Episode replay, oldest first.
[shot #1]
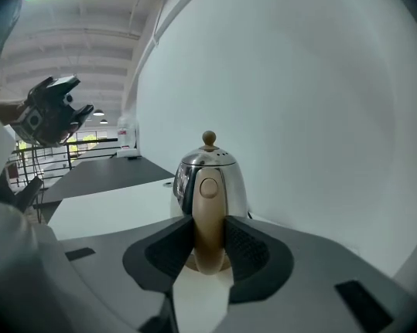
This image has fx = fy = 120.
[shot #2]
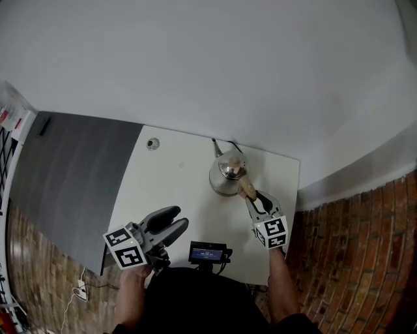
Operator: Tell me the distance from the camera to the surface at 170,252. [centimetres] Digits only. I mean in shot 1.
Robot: 7.3
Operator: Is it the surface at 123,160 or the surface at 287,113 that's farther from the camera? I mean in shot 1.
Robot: surface at 123,160
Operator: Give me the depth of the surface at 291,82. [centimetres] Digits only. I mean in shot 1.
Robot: 19.7
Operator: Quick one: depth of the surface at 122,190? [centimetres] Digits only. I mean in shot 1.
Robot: 47.6
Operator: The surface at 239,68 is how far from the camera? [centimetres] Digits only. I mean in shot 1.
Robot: 29.1
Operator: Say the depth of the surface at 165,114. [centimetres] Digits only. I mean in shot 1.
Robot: 73.6
